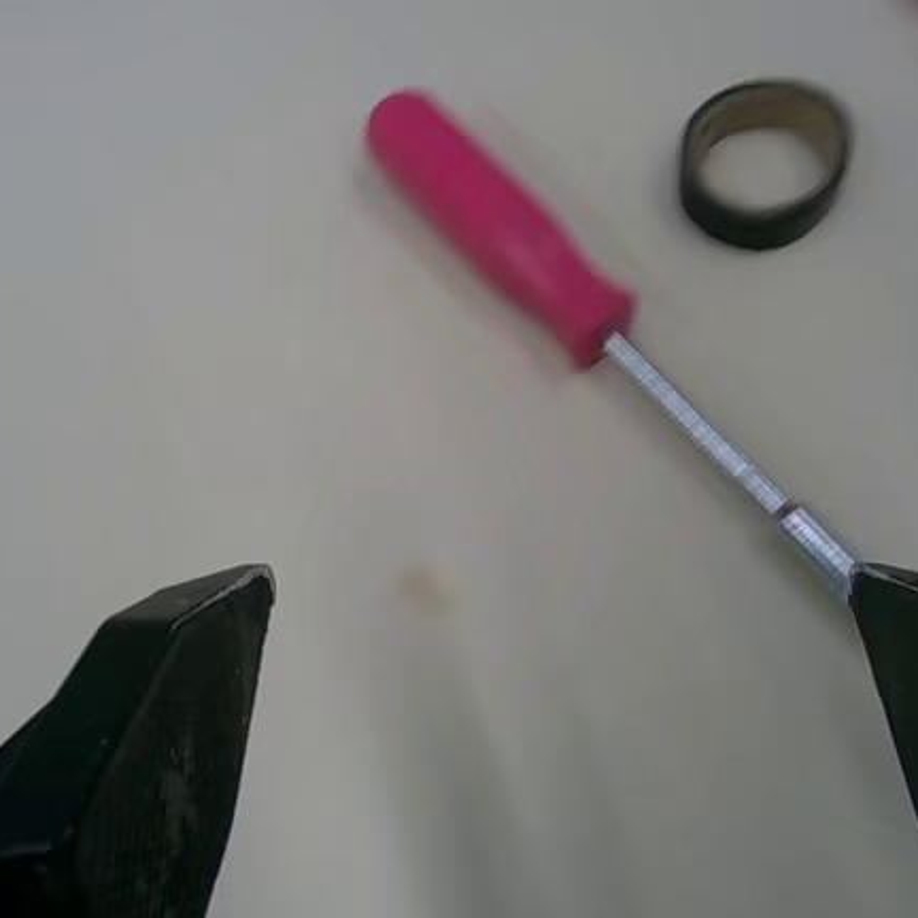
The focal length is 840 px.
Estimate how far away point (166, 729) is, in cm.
6.8
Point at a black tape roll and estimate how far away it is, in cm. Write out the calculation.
Pixel: (793, 107)
Opposite edges: (681, 165), (846, 165)
Span in the image = 846 - 681 = 165 px
True span ~ 3.7 cm
Depth = focal length * true span / span in the image = 840 * 3.7 / 165 = 18.8 cm
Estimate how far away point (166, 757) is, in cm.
6.8
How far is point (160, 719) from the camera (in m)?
0.067
